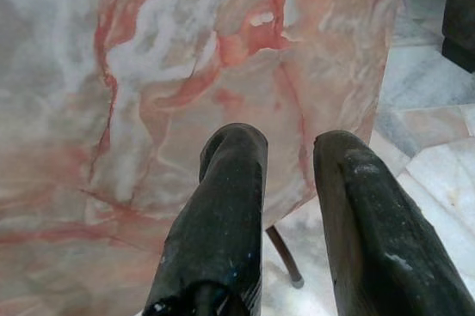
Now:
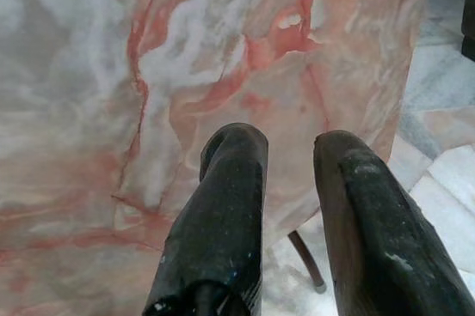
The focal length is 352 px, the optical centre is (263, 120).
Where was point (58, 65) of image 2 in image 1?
[20, 57]
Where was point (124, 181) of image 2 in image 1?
[94, 176]
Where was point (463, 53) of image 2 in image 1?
[443, 54]
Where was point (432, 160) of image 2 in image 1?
[410, 158]
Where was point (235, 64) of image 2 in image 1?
[207, 60]
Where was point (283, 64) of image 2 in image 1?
[256, 61]
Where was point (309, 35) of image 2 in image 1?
[282, 33]
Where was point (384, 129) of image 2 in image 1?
[360, 127]
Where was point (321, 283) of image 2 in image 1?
[299, 278]
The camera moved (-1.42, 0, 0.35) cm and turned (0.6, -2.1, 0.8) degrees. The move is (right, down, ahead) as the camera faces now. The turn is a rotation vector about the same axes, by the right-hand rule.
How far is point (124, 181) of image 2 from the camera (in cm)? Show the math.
Same point in image 1: (94, 176)
Lens distortion: small
With the camera's turn undone = (94, 176) rotated by (-0.6, 2.1, -0.8) degrees = (110, 181)
Parallax in x = 110 - 124 = -14 px
Pixels from centre = 110 - 263 = -153 px
Depth = (focal length · move right - pixels from centre · move ahead) / parallax = (352 · (-1.42) - (-153) · 0.35) / (-14) = (-499.84 - (-53.55)) / (-14) = -446.29 / (-14) = 31.9 cm
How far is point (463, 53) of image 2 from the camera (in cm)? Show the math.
Same point in image 1: (443, 54)
Lens distortion: small
With the camera's turn undone = (443, 54) rotated by (-0.6, 2.1, -0.8) degrees = (458, 54)
Parallax in x = 458 - 463 = -5 px, too small to triangulate
Depth ≈ 114.0 cm
